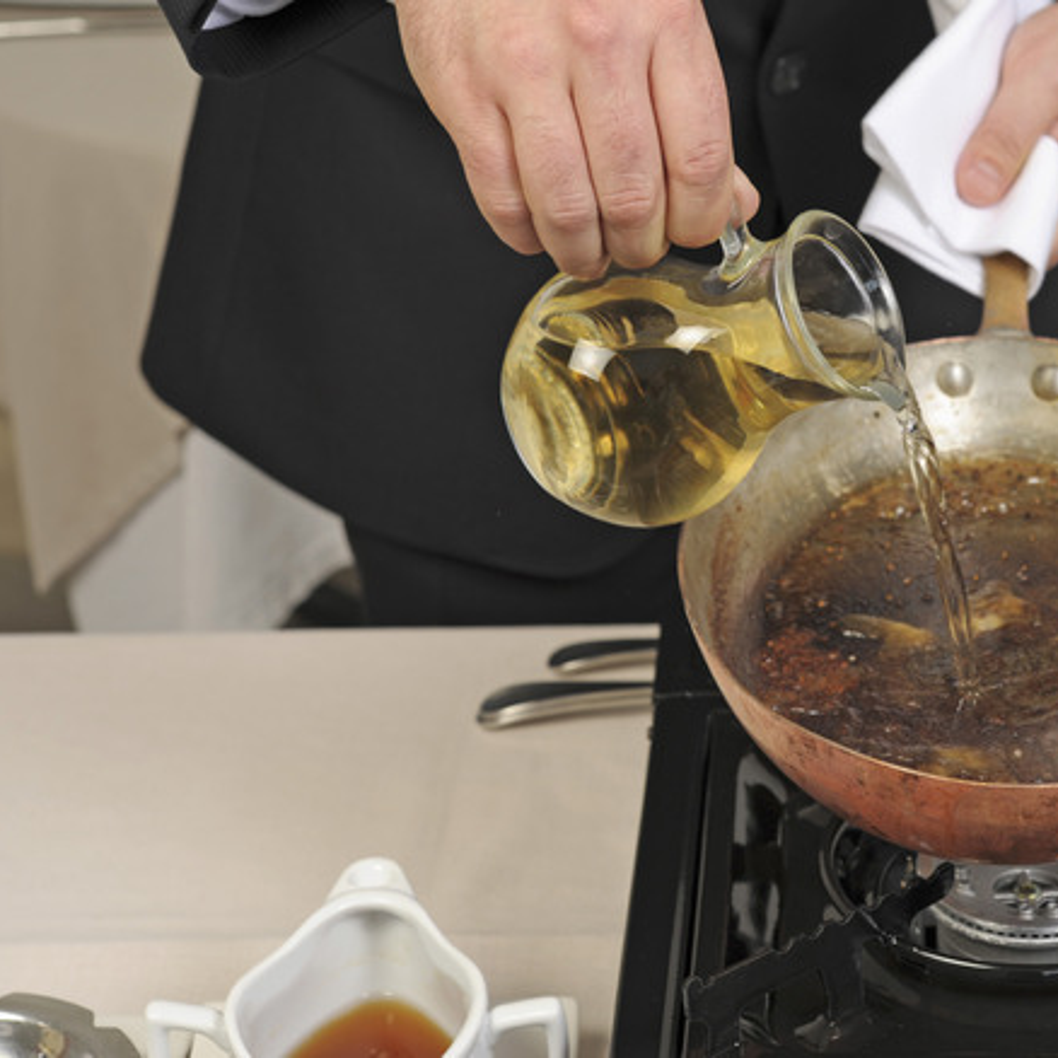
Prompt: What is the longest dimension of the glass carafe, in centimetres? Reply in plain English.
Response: Roughly 13.6 cm.

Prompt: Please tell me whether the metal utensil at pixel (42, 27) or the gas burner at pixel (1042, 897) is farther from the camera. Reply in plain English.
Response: Looks like the metal utensil.

